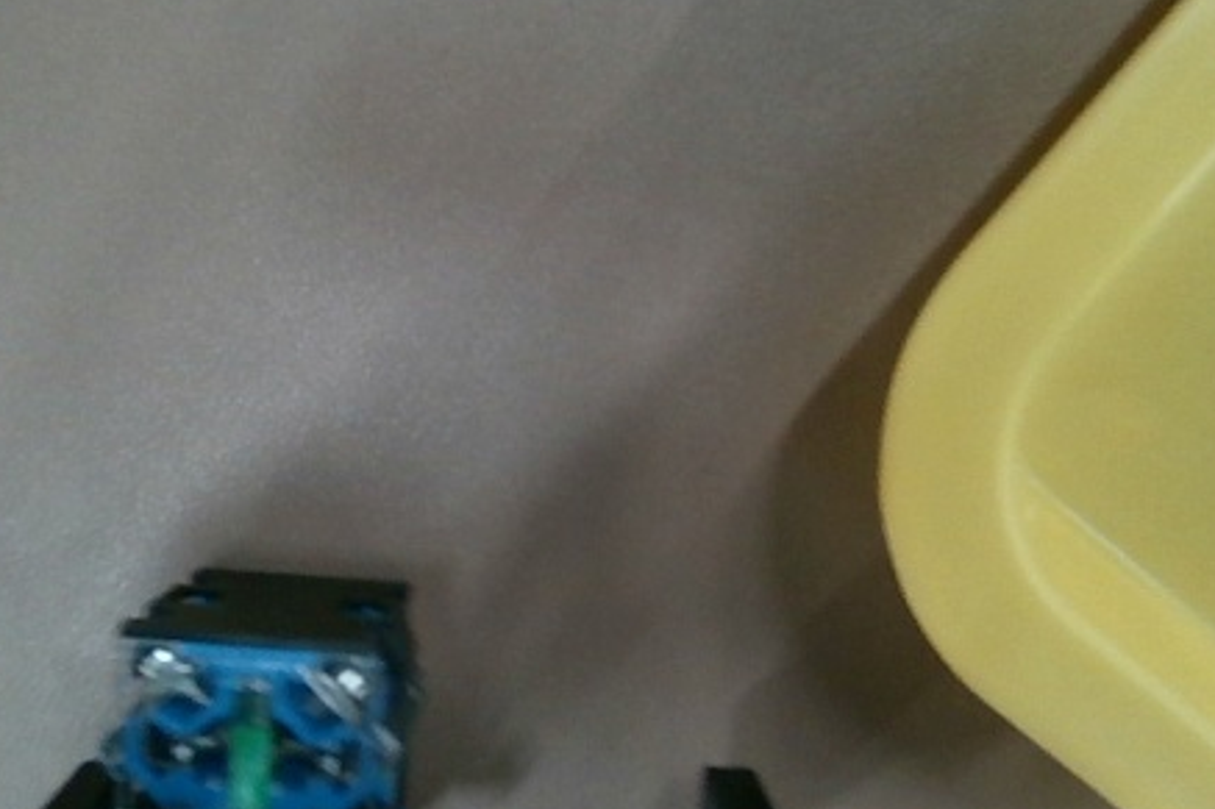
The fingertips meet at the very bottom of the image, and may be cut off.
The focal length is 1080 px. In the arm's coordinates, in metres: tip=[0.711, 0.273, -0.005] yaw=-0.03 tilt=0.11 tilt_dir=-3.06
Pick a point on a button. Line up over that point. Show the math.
Button: at (265, 749)
Spot straight below the gripper: (431, 801)
Error right in the image ≈ -0.013 m
Error up in the image ≈ 0.025 m
Image right, in the arm's axes = (cos(yaw), sin(yaw)) = (cos(-0.03), sin(-0.03)) = (1.000, -0.030)
Image up, in the arm's axes = (-sin(yaw), cos(yaw)) = (0.030, 1.000)
Move = error right * image right + error up * image up = -0.013 * (1.000, -0.030) + 0.025 * (0.030, 1.000) = (-0.012, 0.025) m
Goal = tip + move = (0.711, 0.273) + (-0.012, 0.025) = (0.699, 0.298) m
Distance to move = sqrt((-0.012)^2 + 0.025^2) = 0.028 m
Lined up before moving (within 0.02 m)? 0.028 >= 0.02, so no
